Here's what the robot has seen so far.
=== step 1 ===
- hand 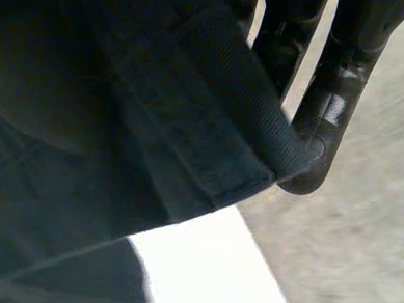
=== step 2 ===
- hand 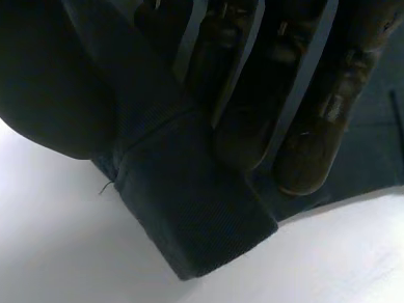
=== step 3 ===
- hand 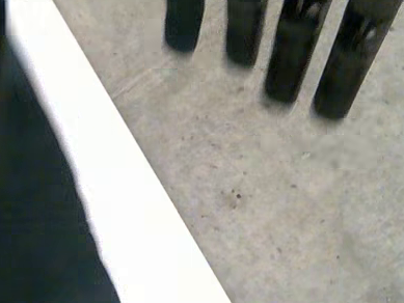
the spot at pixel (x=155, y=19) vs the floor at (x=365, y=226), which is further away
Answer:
the spot at pixel (x=155, y=19)
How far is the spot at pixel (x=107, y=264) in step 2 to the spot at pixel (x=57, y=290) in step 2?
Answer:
approx. 3.1 centimeters
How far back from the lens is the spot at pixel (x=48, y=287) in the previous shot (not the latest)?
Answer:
approx. 21.9 centimeters
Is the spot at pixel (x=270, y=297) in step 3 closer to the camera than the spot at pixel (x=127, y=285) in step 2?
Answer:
no
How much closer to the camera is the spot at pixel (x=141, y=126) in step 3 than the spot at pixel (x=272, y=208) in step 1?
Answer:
19.1 centimeters
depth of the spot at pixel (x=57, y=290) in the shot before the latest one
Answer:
approx. 21.9 centimeters
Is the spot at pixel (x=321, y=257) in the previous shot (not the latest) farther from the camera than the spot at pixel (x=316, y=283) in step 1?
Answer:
no
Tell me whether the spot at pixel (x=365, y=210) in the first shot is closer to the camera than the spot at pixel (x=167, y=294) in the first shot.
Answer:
no
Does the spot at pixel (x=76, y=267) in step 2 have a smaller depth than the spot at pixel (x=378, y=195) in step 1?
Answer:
yes
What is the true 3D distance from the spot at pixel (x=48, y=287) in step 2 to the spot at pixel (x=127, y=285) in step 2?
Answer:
approx. 4.4 centimeters
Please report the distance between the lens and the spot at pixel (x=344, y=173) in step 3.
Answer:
approx. 48.5 centimeters
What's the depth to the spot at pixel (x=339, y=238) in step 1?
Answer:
approx. 68.3 centimeters
